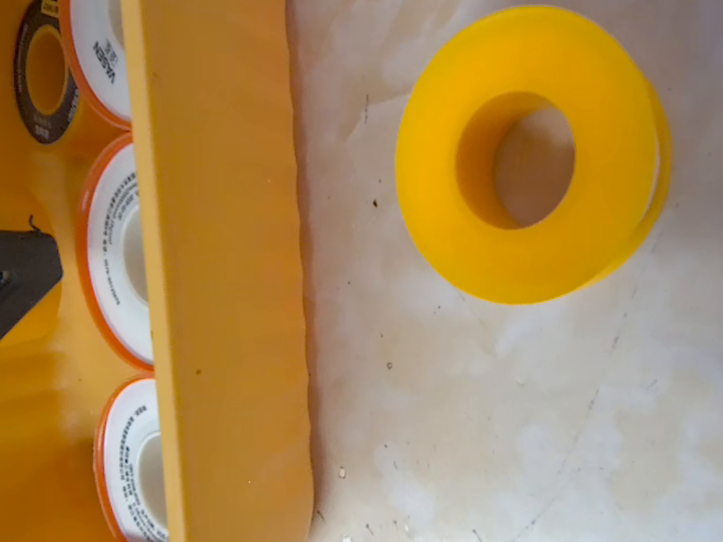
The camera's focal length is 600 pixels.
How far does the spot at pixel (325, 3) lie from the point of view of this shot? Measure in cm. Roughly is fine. About 19 centimeters
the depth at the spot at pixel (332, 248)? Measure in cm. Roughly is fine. About 19 centimeters
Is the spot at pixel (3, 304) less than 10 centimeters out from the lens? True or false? False
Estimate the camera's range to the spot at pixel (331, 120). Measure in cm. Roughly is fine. About 19 centimeters
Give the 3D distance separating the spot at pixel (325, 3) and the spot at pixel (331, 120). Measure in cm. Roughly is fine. About 3 centimeters
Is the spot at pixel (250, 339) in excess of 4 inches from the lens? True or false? True
